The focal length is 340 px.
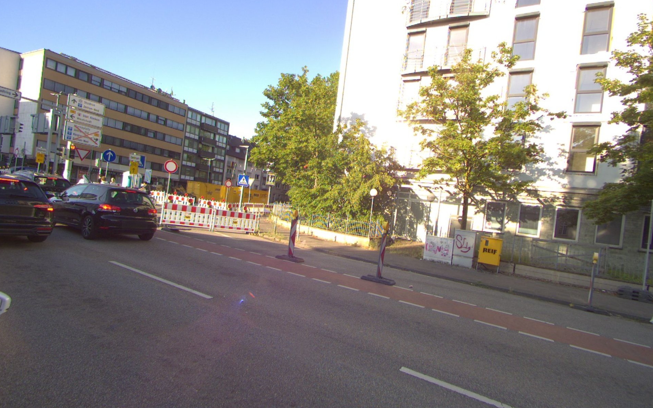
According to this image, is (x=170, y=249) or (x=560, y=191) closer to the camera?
(x=170, y=249)

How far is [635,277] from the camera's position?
12.8 meters

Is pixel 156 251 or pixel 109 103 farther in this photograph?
pixel 109 103

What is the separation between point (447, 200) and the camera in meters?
19.0

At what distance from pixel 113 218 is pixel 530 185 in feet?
50.3

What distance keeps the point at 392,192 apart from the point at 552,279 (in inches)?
398

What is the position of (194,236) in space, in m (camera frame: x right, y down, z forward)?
(-5.09, 1.22, 13.06)

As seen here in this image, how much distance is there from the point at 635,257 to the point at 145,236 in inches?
782

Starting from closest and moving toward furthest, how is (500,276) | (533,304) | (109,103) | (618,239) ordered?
(533,304), (500,276), (618,239), (109,103)

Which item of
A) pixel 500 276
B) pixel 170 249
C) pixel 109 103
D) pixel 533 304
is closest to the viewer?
pixel 533 304

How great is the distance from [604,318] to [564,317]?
4.83 feet

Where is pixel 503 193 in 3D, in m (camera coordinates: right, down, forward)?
(9.29, -0.53, 17.71)

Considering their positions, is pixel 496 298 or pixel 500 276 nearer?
pixel 496 298

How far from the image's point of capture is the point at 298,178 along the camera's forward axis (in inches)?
937

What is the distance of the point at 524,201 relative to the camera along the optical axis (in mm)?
17233

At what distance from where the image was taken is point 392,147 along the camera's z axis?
2070 centimetres

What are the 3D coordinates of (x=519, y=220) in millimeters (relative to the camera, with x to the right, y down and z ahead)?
(9935, 829, 17362)

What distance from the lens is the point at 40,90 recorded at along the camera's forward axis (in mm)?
47915

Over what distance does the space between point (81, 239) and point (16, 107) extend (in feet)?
199

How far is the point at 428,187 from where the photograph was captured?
19.6 metres

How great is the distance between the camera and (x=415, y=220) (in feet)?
65.1

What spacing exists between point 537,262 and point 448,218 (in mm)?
6004

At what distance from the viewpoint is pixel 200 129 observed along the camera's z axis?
2854 inches
